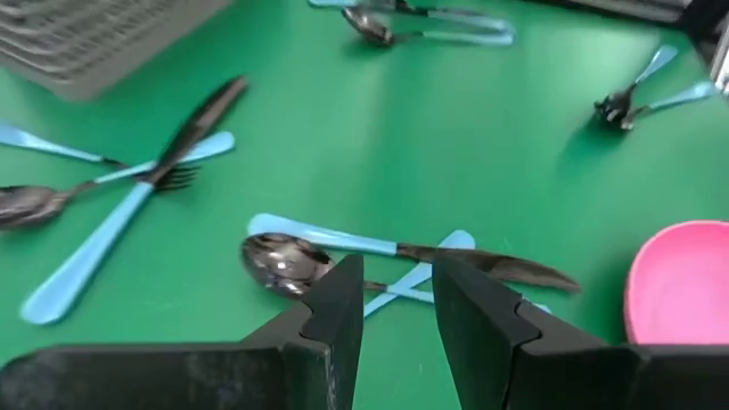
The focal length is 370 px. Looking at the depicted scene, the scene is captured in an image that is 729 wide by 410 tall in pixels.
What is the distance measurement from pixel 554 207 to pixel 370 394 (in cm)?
20.3

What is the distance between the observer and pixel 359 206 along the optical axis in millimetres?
271

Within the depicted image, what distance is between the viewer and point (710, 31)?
1.541 feet

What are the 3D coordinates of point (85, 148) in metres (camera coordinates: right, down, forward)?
(-0.208, -0.044, 0.269)

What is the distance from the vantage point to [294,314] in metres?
0.068

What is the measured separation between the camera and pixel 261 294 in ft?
0.741

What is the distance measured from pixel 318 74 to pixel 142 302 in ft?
0.796

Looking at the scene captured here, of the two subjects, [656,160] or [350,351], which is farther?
[656,160]

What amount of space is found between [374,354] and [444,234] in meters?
0.100

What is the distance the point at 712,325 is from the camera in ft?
0.815

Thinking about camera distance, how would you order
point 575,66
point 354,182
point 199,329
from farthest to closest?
point 575,66, point 354,182, point 199,329

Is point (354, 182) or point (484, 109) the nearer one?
point (354, 182)

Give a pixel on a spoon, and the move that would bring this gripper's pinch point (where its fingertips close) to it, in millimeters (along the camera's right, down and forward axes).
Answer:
(285, 260), offset (-59, 11, 108)

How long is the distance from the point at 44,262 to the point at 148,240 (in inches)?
2.22

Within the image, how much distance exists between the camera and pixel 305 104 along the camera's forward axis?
325 millimetres

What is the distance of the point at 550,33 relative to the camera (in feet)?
1.468

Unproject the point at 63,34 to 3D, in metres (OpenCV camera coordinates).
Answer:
(-0.216, -0.123, 0.259)

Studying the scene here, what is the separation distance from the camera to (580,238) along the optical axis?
28.2 centimetres
